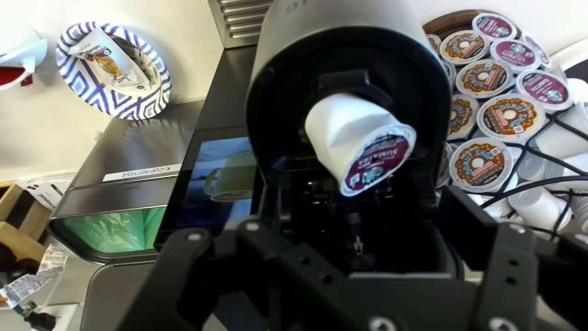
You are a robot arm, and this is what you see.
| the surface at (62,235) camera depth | 46 centimetres |
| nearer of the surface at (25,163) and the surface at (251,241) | the surface at (251,241) |
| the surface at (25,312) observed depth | 57 centimetres |
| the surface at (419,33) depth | 17 centimetres |
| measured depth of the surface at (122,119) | 56 centimetres |
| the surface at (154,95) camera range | 52 centimetres |
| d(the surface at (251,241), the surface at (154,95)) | 48 centimetres |
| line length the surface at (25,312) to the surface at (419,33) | 73 centimetres |
